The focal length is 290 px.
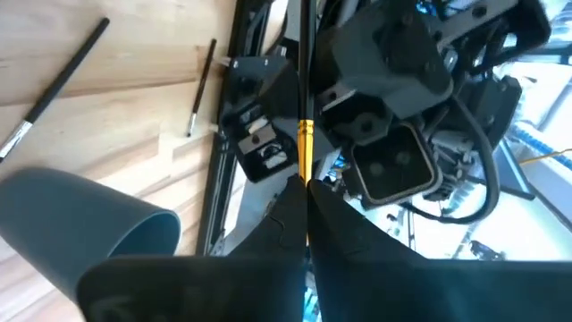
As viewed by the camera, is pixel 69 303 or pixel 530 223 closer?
pixel 69 303

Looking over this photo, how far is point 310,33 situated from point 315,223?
6.9cm

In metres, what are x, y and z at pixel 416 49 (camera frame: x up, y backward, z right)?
(0.054, -0.137, 0.063)

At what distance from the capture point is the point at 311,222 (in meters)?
0.09

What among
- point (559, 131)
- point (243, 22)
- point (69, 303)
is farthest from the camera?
point (559, 131)

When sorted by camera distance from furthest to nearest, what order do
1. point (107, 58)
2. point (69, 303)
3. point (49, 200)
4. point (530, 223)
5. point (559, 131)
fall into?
1. point (530, 223)
2. point (559, 131)
3. point (69, 303)
4. point (107, 58)
5. point (49, 200)

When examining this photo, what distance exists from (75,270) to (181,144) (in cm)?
25.1

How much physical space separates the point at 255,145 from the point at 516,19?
0.16m

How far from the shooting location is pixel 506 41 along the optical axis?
0.15 metres

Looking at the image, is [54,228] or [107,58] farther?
[107,58]

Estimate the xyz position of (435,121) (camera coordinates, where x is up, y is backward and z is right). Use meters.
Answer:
(0.031, -0.219, 0.116)

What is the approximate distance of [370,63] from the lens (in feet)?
0.40

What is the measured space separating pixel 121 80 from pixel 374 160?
25.1cm

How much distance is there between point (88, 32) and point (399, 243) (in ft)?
0.93

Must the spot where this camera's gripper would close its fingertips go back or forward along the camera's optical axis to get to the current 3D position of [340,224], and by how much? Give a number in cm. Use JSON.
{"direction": "back", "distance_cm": 3.8}

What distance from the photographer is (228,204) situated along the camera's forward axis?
2.083 feet

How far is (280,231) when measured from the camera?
6.7 centimetres

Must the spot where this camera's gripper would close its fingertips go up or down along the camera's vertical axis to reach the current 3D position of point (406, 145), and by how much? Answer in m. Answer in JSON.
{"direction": "up", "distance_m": 0.029}

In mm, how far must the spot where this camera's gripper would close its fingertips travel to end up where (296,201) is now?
27

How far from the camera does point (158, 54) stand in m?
0.31

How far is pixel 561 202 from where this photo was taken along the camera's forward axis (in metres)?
3.21

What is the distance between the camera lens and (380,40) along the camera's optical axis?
0.458 feet

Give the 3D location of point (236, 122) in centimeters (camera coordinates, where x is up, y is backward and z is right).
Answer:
(3.0, -21.3, -3.5)

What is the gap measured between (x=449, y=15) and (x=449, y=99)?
0.09 m

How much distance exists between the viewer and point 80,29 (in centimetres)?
22.9

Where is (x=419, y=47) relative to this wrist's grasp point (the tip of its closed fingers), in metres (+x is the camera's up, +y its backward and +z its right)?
(0.073, -0.027, 0.054)

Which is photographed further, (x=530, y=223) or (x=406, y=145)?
(x=530, y=223)
